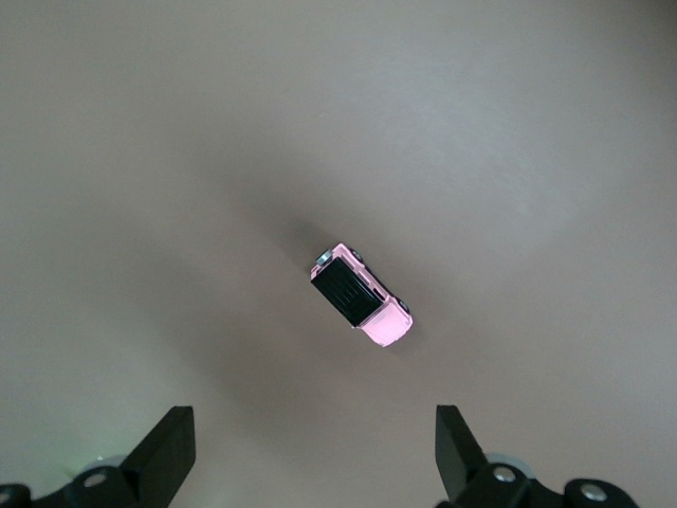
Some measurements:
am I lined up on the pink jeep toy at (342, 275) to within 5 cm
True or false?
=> True
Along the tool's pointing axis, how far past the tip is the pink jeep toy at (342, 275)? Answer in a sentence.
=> Depth-wise, along the approach, the pink jeep toy at (342, 275) lies in front of the fingers by 27.0 cm.
